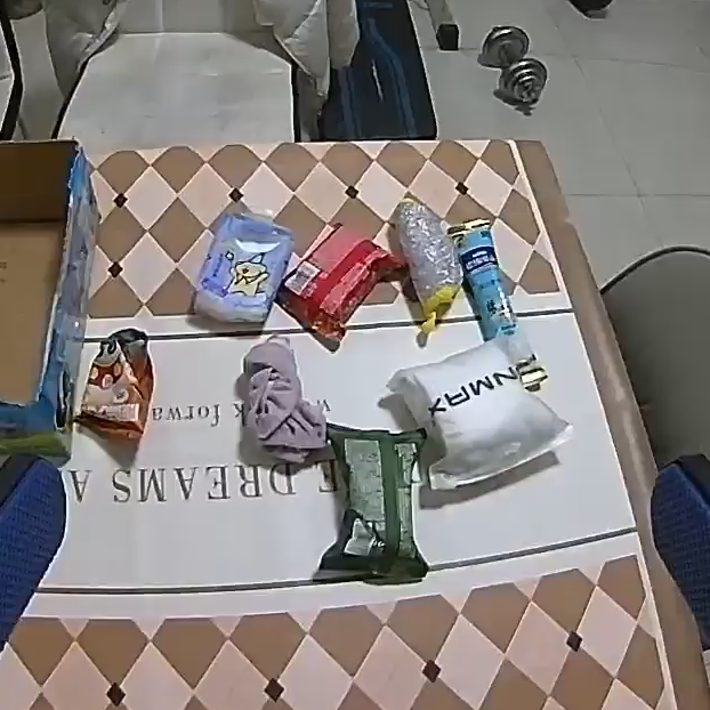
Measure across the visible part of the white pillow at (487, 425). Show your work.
Physical size ≈ 10.7 cm
Endpoints: (459, 353), (505, 471)
Size in pixels = √((505 - 459)² + (471 - 353)²) = 127 px
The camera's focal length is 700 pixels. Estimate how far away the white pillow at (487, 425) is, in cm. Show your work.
Depth = focal length · physical size / size in pixels = 700 · 10.7 / 127 = 59.0 cm
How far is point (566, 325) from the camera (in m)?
0.674
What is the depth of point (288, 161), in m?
0.757
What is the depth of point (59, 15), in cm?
127.0
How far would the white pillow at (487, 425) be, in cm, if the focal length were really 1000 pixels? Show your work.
Depth = focal length · physical size / size in pixels = 1000 · 10.7 / 127 = 84.3 cm
